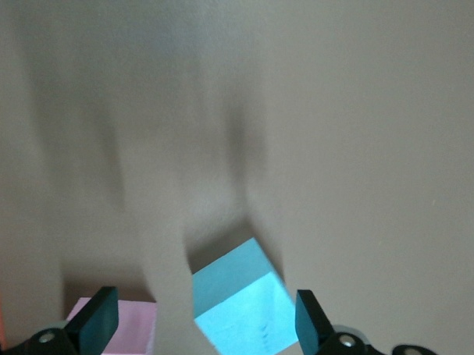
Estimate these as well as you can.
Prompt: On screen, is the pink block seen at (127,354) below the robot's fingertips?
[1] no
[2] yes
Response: 2

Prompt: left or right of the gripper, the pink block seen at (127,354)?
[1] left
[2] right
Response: 1

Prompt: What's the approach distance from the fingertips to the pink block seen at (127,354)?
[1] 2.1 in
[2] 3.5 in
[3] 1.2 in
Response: 3

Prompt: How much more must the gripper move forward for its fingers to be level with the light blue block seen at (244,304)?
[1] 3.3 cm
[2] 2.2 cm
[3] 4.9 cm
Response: 1

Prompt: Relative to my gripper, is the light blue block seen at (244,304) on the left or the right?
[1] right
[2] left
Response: 1

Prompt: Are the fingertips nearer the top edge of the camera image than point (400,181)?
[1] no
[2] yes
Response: 1

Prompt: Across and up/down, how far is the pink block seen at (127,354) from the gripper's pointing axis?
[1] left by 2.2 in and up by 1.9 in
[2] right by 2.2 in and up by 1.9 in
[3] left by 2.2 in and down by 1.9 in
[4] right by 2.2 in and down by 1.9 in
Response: 3

